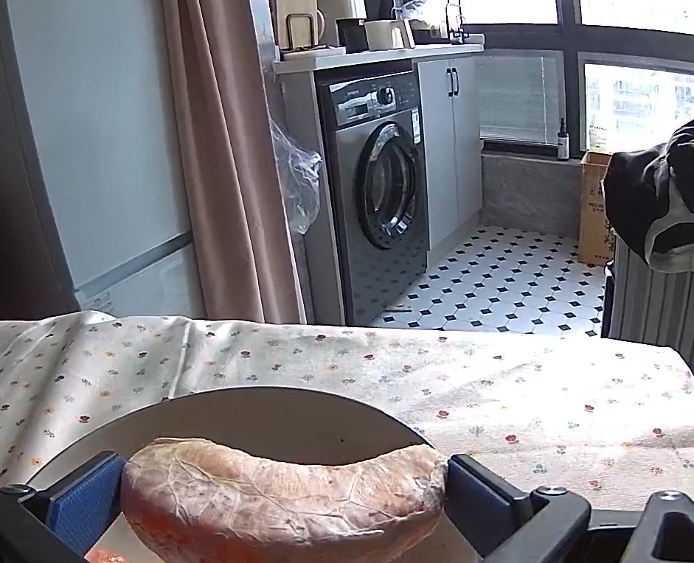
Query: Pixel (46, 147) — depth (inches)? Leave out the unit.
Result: 33.2
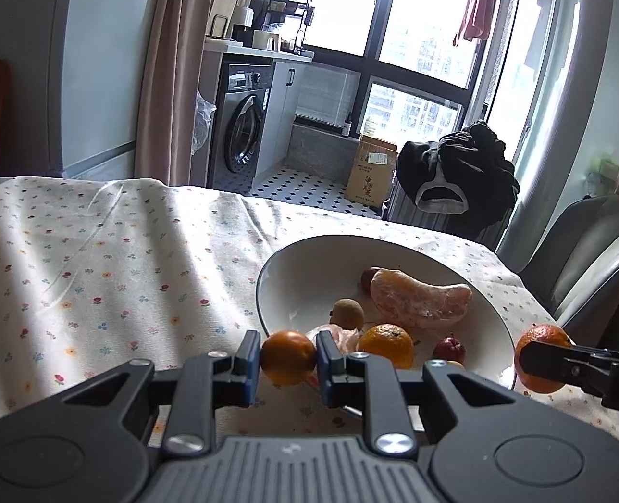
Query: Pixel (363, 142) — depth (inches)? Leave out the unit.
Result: 91.4
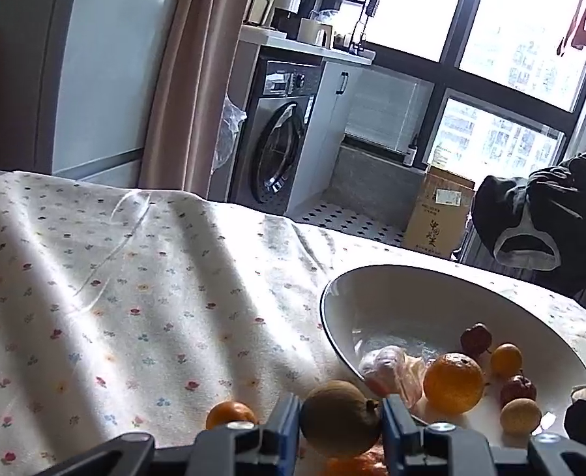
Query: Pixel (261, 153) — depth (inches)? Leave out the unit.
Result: 71.2
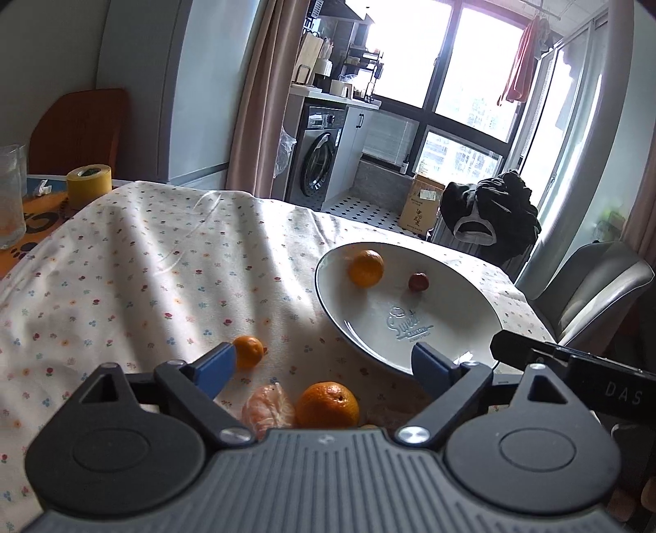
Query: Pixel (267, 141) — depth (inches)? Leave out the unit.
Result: 46.0
